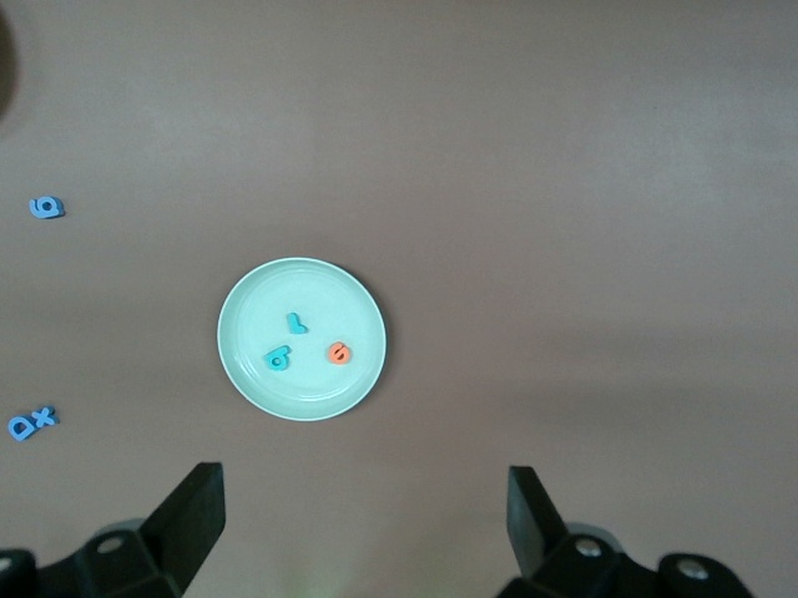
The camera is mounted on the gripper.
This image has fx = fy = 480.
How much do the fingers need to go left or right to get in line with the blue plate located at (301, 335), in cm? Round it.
left 11
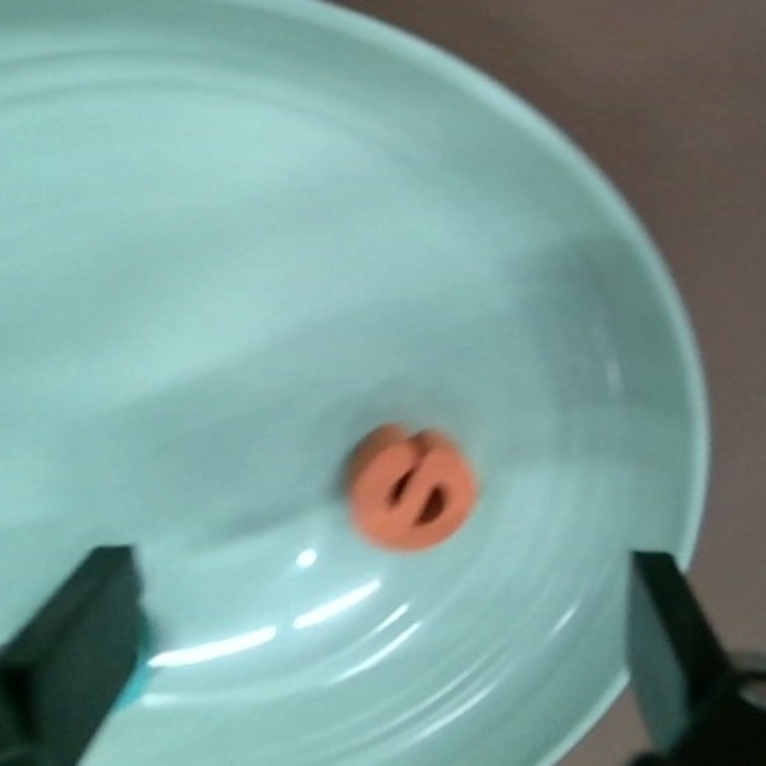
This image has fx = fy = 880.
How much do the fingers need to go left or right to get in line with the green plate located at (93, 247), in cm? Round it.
left 5
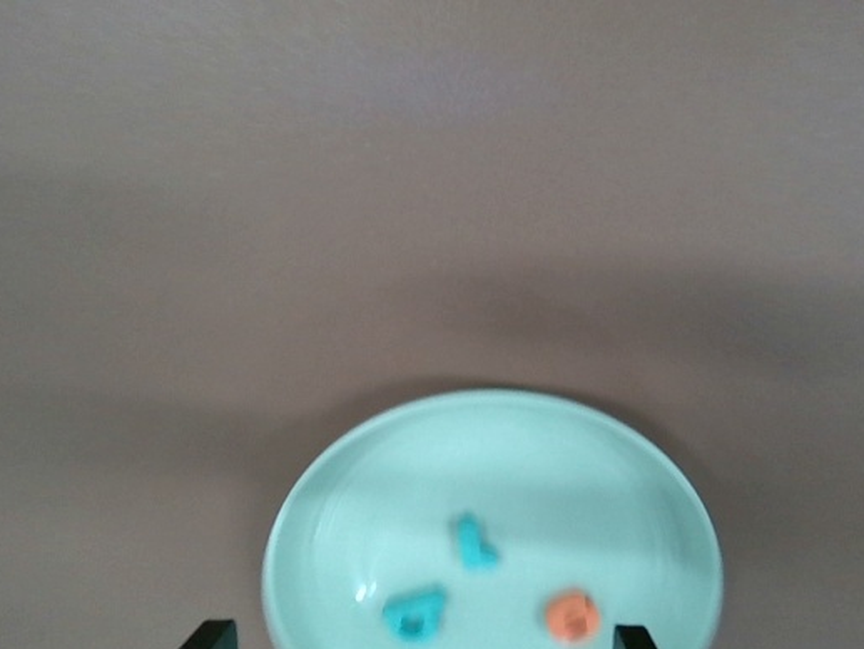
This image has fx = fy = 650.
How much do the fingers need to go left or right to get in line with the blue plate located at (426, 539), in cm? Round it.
left 1
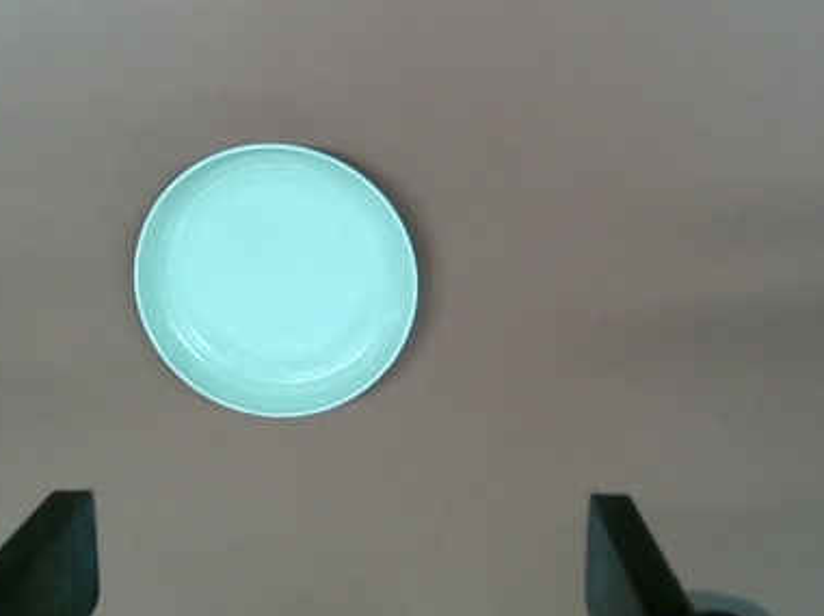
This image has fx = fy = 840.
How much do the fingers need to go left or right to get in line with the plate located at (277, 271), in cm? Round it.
left 8
